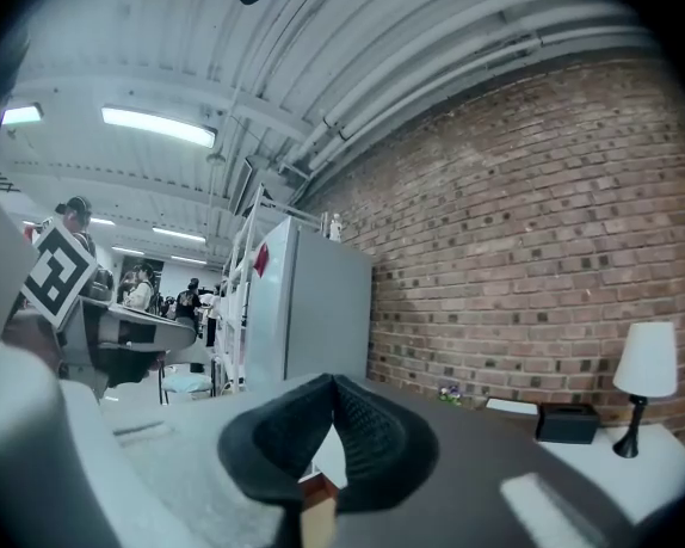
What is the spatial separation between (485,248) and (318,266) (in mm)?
735

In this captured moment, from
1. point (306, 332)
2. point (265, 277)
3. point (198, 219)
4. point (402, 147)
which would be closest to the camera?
point (306, 332)

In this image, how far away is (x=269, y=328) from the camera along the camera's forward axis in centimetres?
68.7

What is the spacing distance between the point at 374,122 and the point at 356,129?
155mm

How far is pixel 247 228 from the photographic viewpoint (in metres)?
1.55

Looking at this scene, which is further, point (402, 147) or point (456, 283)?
point (402, 147)

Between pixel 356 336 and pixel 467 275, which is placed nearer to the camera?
pixel 467 275

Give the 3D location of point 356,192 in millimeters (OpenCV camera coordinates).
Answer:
(116, -674, 1445)

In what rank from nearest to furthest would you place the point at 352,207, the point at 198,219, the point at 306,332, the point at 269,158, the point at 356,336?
the point at 306,332 → the point at 356,336 → the point at 352,207 → the point at 269,158 → the point at 198,219

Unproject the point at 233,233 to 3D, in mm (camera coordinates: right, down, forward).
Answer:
(-2762, -1060, 4143)

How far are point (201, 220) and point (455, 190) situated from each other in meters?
4.72

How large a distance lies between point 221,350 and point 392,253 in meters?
2.20

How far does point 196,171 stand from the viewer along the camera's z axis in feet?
6.61

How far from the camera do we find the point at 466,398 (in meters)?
0.59

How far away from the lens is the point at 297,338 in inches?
26.94

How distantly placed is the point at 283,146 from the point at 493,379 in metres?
2.60

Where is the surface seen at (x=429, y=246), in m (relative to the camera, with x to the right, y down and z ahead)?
(0.442, -0.143, 0.882)

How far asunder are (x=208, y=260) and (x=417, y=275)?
6005 millimetres

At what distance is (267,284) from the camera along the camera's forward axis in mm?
778

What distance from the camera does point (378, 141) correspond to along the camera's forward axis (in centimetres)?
133.4

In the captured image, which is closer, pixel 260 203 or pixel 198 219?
pixel 260 203

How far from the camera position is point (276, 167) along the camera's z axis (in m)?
1.84

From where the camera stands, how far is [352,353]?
88.1 cm
